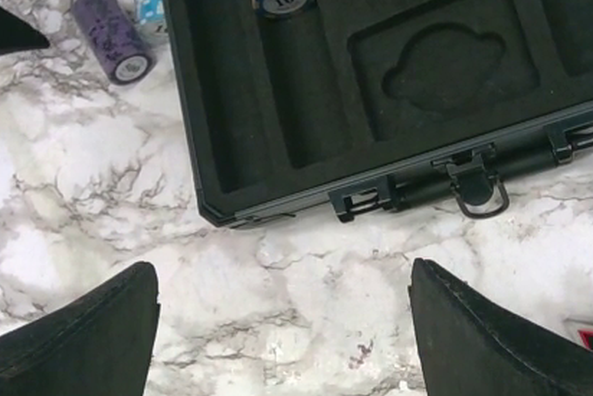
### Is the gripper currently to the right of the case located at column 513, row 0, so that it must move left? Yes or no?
No.

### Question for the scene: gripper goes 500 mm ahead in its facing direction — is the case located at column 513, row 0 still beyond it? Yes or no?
No.

